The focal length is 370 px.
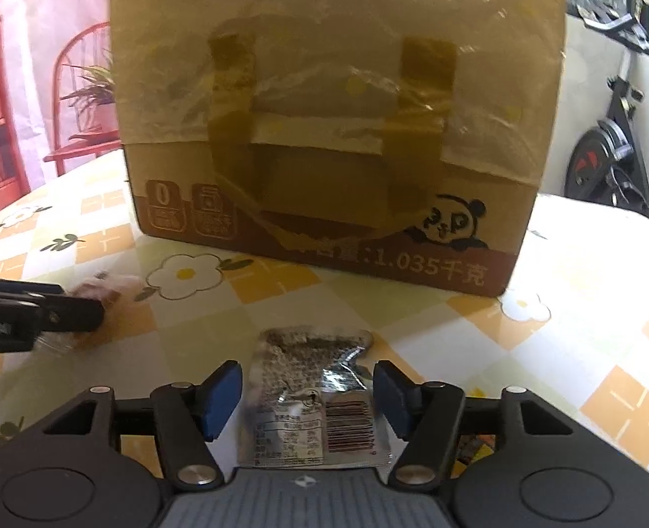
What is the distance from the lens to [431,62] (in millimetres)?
164

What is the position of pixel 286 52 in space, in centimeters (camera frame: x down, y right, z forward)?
(-11.6, -1.9, 18.0)

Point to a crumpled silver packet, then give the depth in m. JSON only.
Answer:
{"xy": [308, 395], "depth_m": 0.160}

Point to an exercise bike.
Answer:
(616, 146)

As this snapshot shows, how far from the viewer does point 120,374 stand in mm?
167

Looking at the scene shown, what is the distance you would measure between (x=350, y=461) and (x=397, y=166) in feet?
0.455

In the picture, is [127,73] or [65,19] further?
[65,19]

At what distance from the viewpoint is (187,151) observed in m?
0.231

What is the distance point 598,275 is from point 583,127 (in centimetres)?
148.8

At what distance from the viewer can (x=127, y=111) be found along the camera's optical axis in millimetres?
227

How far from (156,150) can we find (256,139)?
0.088 metres

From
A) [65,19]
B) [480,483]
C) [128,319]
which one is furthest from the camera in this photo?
[65,19]

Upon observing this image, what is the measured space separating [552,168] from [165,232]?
1673mm

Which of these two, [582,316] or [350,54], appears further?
[582,316]

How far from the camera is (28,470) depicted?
0.139ft

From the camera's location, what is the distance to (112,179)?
42.0cm

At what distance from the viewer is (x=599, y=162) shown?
3.344ft

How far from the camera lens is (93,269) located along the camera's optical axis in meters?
0.246

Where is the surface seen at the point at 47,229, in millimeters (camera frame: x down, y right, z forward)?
(-38, -282, 302)
